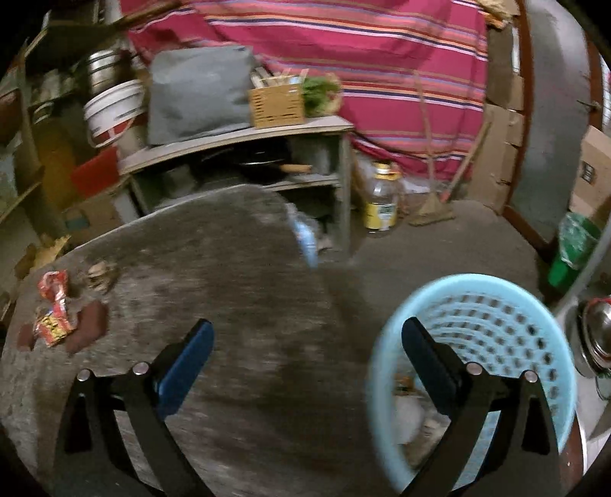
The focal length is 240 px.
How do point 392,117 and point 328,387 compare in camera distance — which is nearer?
point 328,387

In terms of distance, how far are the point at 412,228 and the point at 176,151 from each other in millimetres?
1079

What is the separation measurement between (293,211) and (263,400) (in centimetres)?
37.8

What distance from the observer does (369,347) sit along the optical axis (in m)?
0.69

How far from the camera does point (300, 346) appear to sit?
18.4cm

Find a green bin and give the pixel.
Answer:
[573,244]

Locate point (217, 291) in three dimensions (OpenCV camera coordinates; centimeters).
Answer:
(-9.5, 4.3, 23.8)

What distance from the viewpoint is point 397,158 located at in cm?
110.7

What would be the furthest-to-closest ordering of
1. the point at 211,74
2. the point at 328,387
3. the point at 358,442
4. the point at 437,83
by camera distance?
the point at 437,83, the point at 211,74, the point at 328,387, the point at 358,442

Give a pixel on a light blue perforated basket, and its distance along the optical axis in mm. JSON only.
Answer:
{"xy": [477, 291], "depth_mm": 216}

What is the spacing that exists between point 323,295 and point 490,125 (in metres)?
1.57

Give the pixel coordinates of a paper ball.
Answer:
[101,273]

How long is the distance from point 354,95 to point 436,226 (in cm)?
78.3

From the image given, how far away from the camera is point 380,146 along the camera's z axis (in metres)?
1.07

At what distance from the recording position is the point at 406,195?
1216mm

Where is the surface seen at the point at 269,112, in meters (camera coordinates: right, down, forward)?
(-0.110, -0.410, 0.605)

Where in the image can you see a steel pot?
(596, 337)

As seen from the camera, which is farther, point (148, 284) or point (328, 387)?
point (148, 284)

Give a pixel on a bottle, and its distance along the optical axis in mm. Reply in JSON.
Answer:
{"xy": [382, 202], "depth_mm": 983}

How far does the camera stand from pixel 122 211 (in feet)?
1.90

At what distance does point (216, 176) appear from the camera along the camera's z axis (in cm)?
86.8

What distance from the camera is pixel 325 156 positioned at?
0.72 m
